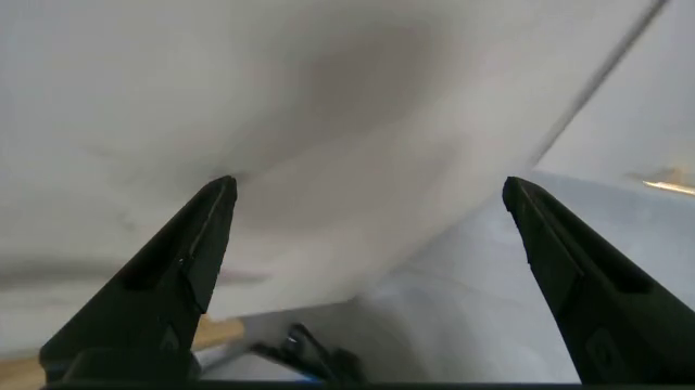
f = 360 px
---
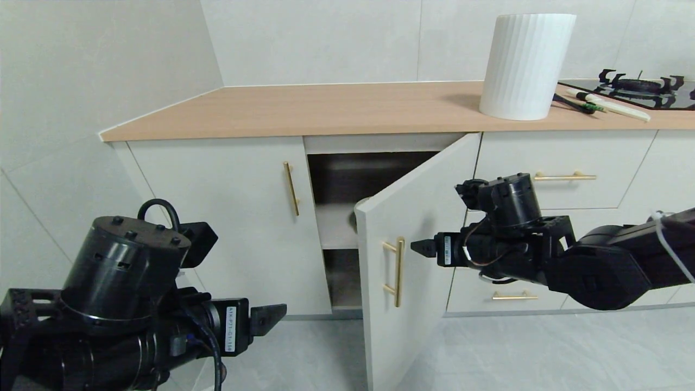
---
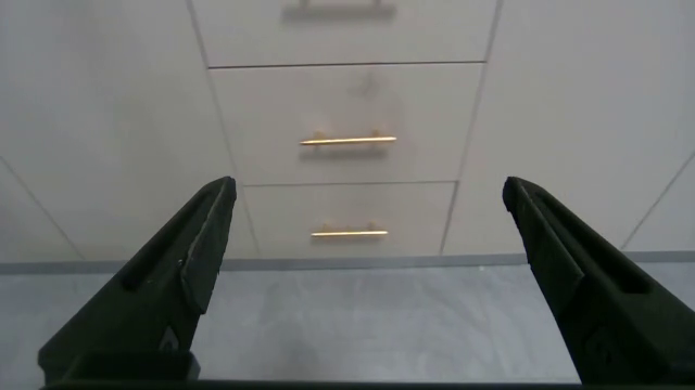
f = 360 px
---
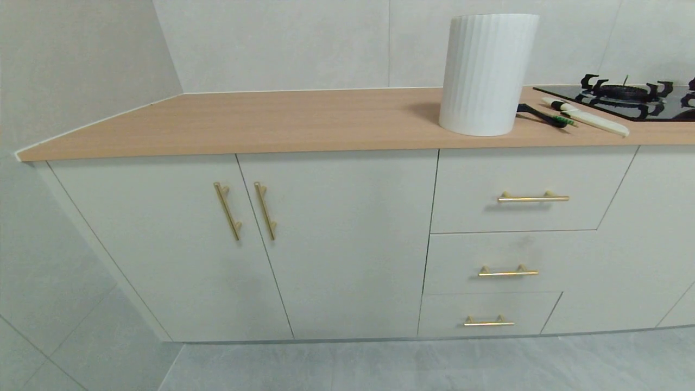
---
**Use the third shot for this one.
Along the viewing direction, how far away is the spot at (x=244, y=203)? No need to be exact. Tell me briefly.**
About 660 mm from the camera.

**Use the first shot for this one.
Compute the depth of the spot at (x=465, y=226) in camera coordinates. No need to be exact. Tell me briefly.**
About 689 mm.

